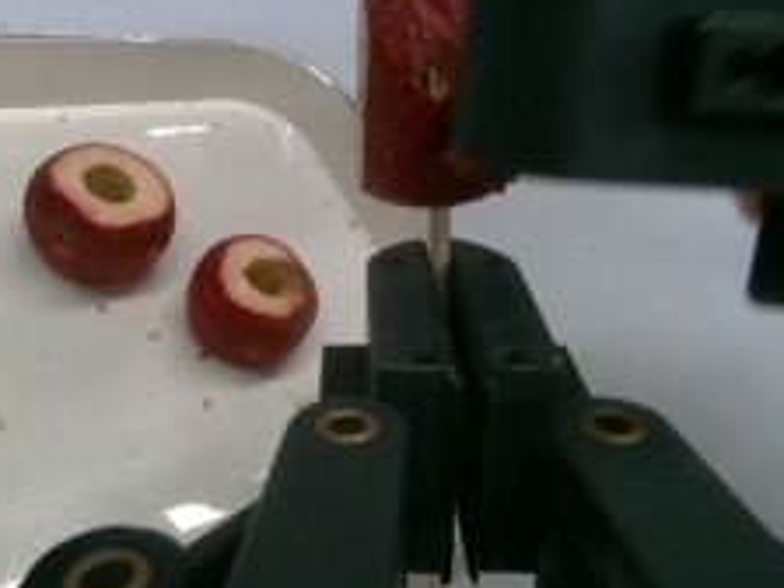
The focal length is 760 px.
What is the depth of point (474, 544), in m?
0.078
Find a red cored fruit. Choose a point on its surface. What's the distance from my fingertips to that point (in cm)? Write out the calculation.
Where the fingertips would meet: pixel (422, 313), depth ≈ 11.4 cm
Red cored fruit: pixel (96, 201), depth ≈ 15.8 cm
Forward = object depth - fingertip depth = 15.8 - 11.4 = 4.4 cm
Right of the fingertips ≈ -6.4 cm
Down from the fingertips ≈ -2.0 cm
Straight-line distance = √(forward² + right² + down²) = √(4.4² + (-6.4)² + (-2.0)²) = 8.0 cm
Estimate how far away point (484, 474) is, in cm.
7.4
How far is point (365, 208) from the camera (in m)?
0.218
